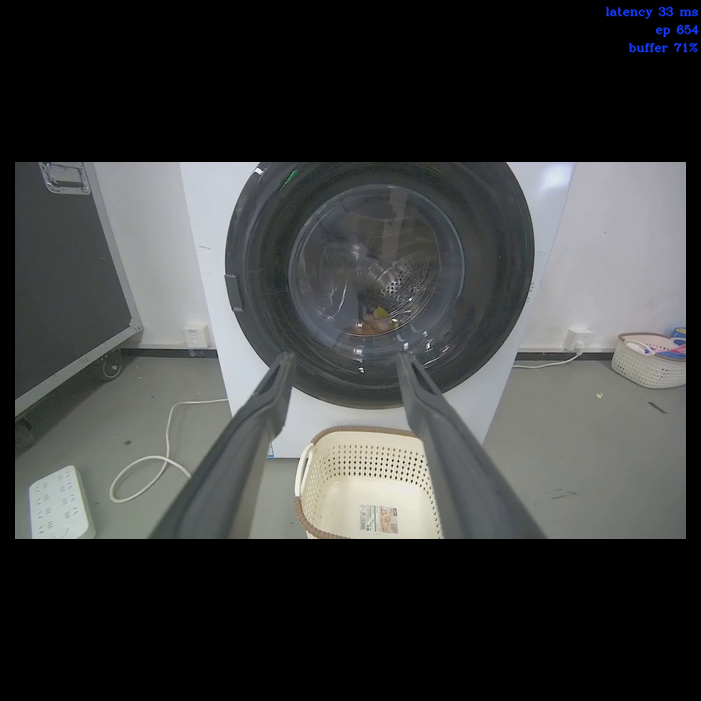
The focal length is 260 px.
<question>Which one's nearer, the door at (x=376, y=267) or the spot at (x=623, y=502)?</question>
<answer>The door at (x=376, y=267).</answer>
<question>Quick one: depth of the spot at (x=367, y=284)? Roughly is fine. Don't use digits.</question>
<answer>Four hundred ninety-six millimetres.</answer>
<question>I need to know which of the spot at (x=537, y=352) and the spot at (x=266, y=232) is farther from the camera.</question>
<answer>The spot at (x=537, y=352).</answer>
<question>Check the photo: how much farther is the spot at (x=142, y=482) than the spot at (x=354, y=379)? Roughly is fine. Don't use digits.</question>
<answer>One hundred nineteen millimetres.</answer>
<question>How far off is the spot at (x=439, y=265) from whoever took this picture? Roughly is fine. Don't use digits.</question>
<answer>Four hundred sixty-three millimetres.</answer>
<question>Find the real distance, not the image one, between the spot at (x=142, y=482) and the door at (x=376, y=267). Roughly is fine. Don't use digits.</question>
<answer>Seven hundred seventy-three millimetres.</answer>
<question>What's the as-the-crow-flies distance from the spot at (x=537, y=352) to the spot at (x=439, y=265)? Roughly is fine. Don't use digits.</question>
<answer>Nine hundred seventy-six millimetres.</answer>
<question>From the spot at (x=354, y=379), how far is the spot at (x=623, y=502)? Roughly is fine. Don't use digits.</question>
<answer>Seven hundred thirty-nine millimetres.</answer>
